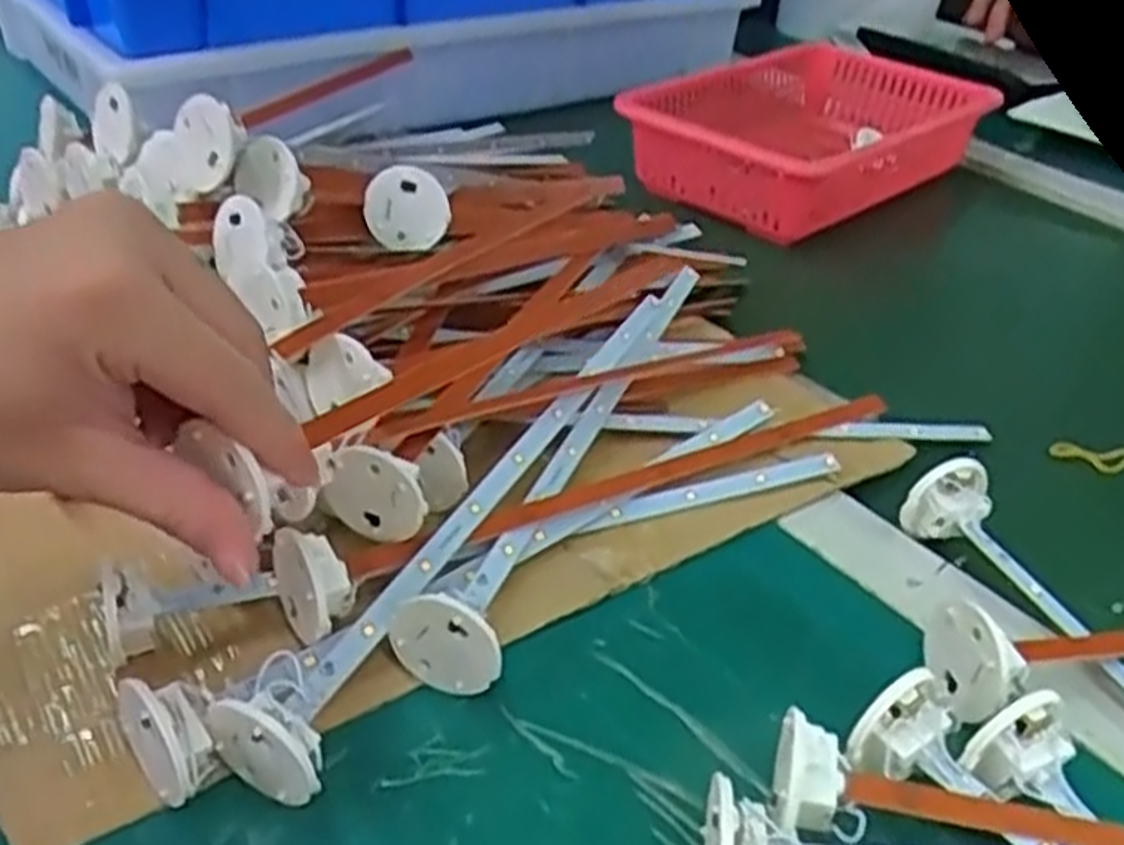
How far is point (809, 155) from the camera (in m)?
0.724
